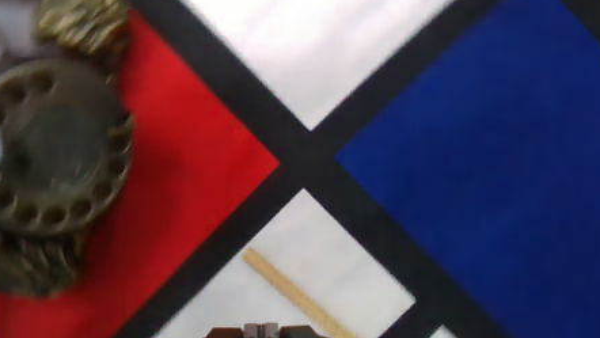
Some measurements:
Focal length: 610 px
I'd like the distance from the camera to the spot at pixel x=144, y=296. Answer in cm.
Answer:
38.2
I'd like the distance from the camera to the spot at pixel x=99, y=160. Answer in cm.
Answer:
31.0
I'd like the distance from the camera to the spot at pixel x=78, y=272. Answer in cm.
Answer:
36.3
I'd like the distance from the camera to the spot at pixel x=532, y=310. Answer in cm.
Answer:
37.7
I'd like the distance from the camera to the spot at pixel x=50, y=159. Answer in cm.
Answer:
29.4
I'd like the distance from the camera to the spot at pixel x=91, y=207. Answer in cm.
Answer:
31.4
What distance separates the spot at pixel x=230, y=122 from the camera? Answer in cm.
Answer:
37.5
